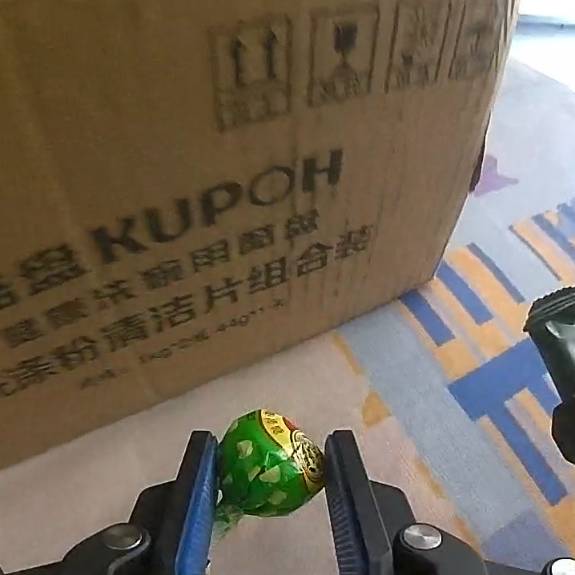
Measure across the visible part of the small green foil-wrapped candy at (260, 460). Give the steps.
Actual size ≈ 2.7 cm
Opposite edges: (247, 413), (276, 515)
Size in pixels = √((276 − 247)² + (515 − 413)²) = 106 px
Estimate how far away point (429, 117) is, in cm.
12.1
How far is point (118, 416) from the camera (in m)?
0.172
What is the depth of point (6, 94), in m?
0.069
